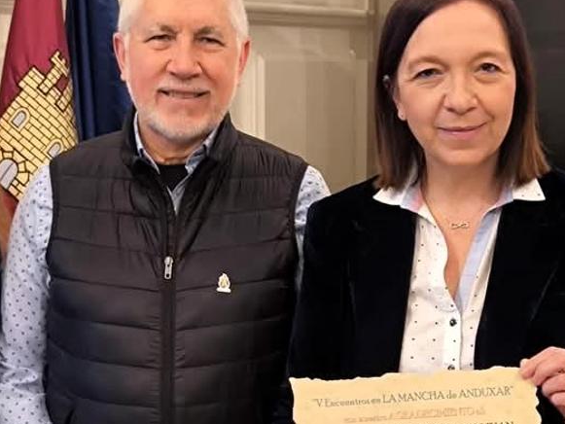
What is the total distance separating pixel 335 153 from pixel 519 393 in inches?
139

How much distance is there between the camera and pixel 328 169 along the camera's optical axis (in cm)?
486

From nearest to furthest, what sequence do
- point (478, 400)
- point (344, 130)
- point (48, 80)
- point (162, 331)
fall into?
point (478, 400)
point (162, 331)
point (48, 80)
point (344, 130)

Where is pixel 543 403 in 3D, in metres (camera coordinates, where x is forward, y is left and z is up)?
(1.43, -0.32, -0.23)

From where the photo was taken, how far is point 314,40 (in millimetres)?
4739

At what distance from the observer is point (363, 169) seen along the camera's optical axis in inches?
196

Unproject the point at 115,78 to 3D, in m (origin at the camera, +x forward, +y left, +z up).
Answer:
(3.22, 0.45, 0.36)

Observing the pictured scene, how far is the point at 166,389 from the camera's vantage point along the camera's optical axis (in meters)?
1.67

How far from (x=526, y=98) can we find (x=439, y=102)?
141 mm

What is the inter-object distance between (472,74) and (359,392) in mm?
416

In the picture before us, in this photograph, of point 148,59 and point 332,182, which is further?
point 332,182

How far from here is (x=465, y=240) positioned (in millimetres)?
1513

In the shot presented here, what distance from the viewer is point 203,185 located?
1.74 meters

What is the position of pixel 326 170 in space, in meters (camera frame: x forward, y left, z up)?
(4.86, -0.18, 0.17)

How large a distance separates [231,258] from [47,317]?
30 centimetres

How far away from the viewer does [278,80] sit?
455 cm

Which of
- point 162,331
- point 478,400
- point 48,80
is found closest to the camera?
point 478,400

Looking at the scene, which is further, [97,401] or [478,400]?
[97,401]

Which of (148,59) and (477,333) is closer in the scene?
(477,333)

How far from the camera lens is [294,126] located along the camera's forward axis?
465 cm

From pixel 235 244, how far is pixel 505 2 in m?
0.51

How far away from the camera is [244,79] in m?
4.40

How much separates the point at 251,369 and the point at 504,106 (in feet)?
1.71
